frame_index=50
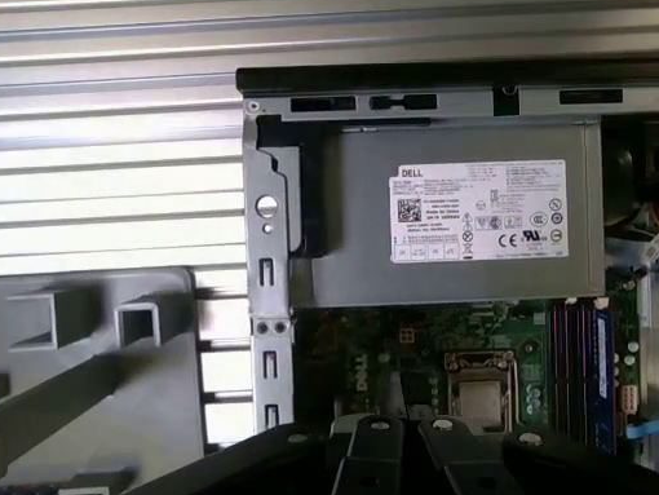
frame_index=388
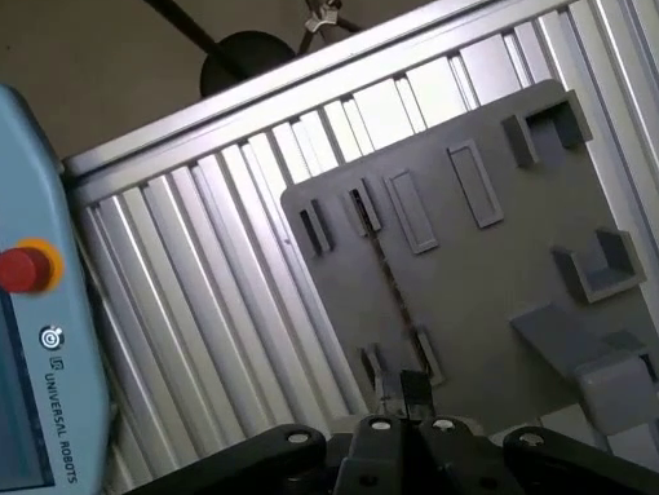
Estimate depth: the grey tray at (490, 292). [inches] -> 13.7
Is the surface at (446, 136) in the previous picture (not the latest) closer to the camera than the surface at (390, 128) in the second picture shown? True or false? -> true
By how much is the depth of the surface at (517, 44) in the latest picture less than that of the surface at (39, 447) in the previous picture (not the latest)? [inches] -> 2.2
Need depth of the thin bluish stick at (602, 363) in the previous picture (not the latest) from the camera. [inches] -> 13.3
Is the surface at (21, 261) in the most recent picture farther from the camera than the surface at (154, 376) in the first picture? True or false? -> false
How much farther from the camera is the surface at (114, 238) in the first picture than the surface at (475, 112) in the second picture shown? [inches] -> 2.1
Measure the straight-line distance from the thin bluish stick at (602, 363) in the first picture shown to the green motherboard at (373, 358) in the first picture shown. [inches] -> 6.2
